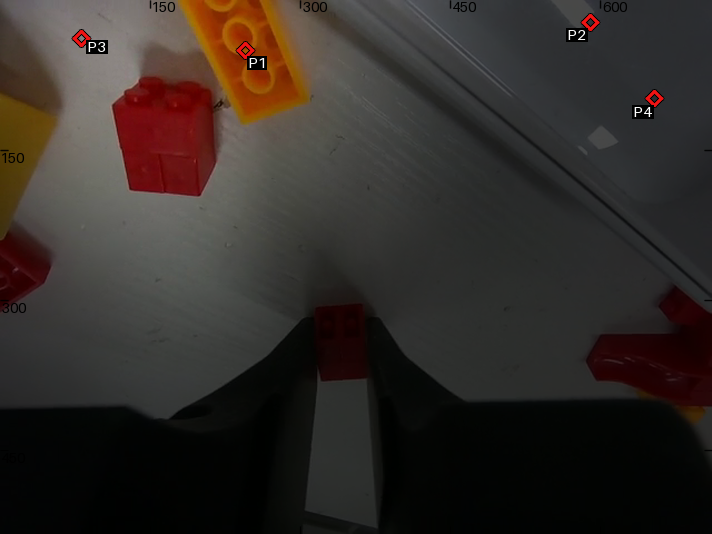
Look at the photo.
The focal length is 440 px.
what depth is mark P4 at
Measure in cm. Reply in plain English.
Mark P4 has a depth from the camera of 10.0 cm.
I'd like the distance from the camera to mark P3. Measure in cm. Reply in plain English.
In this image, the depth of mark P3 is roughly 9.0 cm.
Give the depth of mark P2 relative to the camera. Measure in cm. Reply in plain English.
The distance between the lens and mark P2 is 8.9 cm.
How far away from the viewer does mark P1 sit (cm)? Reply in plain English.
Mark P1 appears at a camera distance of 8.5 cm.
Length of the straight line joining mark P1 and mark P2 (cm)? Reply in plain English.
The 3D distance between mark P1 and mark P2 comes to 7.0 cm.
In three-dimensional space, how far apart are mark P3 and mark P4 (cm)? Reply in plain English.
The direct distance between mark P3 and mark P4 works out to 12.6 cm.
